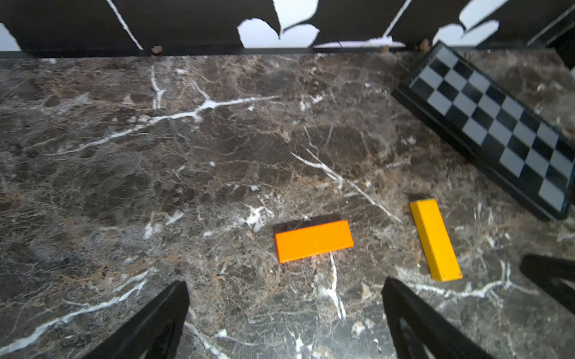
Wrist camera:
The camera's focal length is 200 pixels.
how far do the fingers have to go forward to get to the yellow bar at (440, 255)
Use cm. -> roughly 11.5 cm
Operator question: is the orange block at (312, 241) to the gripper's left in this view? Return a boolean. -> false
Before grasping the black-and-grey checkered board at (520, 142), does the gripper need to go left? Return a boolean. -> false
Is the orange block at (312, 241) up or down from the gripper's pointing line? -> down
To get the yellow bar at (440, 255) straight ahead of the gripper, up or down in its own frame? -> down
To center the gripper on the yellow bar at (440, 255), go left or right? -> right
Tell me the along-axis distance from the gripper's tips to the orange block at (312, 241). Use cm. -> roughly 11.0 cm
